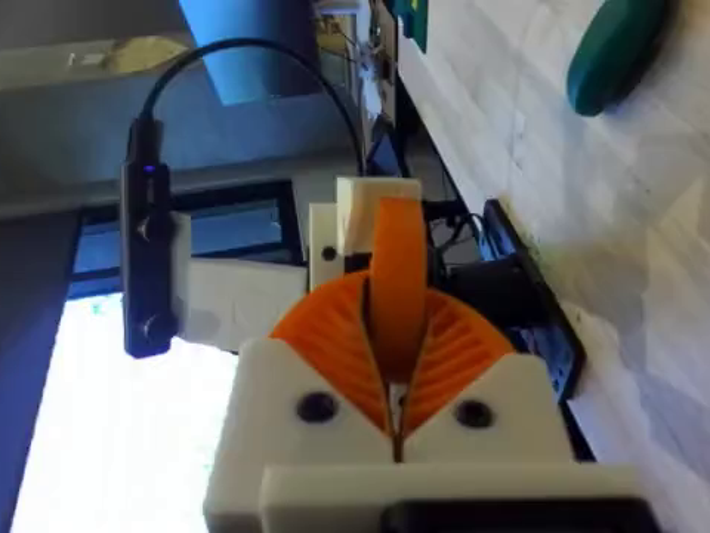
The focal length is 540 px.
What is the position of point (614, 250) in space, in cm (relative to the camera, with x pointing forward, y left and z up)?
(34.8, -17.1, 1.0)

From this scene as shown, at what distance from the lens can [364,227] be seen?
263 millimetres

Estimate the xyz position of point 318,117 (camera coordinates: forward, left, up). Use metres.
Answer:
(3.921, 0.258, 1.077)

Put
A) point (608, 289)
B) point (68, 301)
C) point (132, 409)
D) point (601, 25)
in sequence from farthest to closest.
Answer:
point (68, 301)
point (132, 409)
point (608, 289)
point (601, 25)

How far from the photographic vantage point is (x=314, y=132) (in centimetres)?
400.1

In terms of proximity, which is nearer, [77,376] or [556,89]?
[556,89]

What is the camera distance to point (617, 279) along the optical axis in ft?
1.14

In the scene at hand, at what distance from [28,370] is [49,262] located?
0.77 m

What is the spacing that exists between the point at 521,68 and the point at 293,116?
3599 millimetres

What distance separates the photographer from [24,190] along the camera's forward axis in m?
3.81

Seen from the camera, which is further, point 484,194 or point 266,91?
point 266,91

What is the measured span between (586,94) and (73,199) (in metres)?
4.17

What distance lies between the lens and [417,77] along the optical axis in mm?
841

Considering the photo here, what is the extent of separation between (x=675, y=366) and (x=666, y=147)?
0.12 m

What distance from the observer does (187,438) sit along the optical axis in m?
2.90

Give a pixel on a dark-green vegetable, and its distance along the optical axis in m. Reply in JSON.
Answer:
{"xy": [617, 54], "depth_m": 0.271}

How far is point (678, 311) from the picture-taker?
11.42 inches

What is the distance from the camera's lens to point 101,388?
10.052 feet
